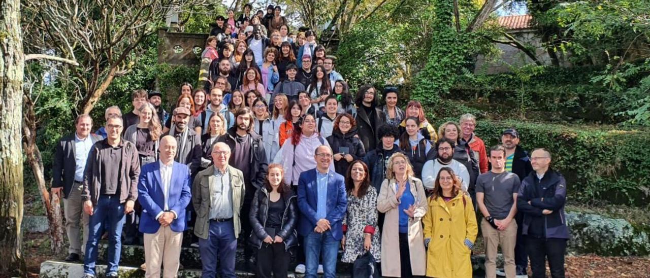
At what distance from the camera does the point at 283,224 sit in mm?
5082

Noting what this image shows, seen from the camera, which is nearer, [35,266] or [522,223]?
[522,223]

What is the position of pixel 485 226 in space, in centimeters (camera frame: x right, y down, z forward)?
(192, 105, 547)

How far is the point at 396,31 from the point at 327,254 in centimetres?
942

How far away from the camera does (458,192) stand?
5098 mm

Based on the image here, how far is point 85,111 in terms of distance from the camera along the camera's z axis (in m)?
7.33

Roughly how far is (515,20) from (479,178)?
909 inches

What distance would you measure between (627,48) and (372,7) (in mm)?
9461

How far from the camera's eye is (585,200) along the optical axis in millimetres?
8156

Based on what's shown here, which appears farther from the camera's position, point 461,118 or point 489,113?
point 489,113

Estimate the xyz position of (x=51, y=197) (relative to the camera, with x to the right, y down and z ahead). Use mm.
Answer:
(-4789, 1016, 8016)

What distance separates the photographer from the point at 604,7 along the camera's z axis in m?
7.52

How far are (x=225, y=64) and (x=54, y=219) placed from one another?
3959mm

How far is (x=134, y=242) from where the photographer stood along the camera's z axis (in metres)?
5.88

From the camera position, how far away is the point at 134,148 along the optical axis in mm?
5219

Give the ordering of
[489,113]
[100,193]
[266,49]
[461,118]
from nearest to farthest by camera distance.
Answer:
1. [100,193]
2. [461,118]
3. [266,49]
4. [489,113]

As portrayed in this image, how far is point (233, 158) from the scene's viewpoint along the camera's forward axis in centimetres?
557

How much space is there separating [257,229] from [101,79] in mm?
8831

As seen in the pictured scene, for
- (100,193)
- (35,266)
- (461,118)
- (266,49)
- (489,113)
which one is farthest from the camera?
(489,113)

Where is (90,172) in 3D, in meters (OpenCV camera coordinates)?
(-2.54, 0.37, 4.97)

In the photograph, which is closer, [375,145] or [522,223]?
[522,223]

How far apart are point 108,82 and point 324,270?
4972 mm

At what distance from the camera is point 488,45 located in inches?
559
